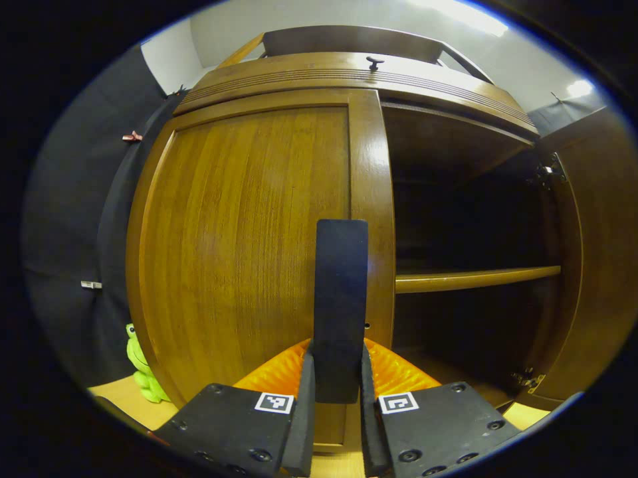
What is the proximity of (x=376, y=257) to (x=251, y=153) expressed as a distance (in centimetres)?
15.6

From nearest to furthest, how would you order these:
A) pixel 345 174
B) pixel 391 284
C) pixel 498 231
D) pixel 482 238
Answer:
1. pixel 391 284
2. pixel 345 174
3. pixel 498 231
4. pixel 482 238

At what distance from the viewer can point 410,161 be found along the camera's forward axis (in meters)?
0.36

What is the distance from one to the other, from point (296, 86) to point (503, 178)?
1.263 ft

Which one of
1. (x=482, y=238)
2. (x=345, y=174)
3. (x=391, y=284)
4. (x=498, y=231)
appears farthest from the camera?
(x=482, y=238)

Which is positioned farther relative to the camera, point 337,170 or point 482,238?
point 482,238

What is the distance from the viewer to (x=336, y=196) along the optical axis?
16.7 cm

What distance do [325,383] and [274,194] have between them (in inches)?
6.57

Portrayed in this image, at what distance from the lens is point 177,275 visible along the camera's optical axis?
0.560 feet

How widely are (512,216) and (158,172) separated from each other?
53.0 cm

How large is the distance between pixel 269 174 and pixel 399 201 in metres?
0.39

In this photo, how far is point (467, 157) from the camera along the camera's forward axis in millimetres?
288

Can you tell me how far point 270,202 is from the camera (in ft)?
0.57

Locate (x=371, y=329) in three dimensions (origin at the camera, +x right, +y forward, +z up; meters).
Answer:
(0.039, 0.142, -0.077)

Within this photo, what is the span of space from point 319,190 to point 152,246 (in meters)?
0.19

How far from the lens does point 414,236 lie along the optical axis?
476 millimetres

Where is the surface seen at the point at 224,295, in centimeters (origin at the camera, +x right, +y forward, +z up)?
(-8.2, 16.5, -5.4)

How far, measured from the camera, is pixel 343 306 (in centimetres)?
11.6

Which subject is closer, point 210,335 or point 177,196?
point 210,335

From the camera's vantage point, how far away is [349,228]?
11.9 centimetres

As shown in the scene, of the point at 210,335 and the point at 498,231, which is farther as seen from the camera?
the point at 498,231

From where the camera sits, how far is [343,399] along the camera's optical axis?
10.4 cm

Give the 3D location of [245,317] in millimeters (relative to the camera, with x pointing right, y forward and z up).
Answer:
(-63, 161, -74)
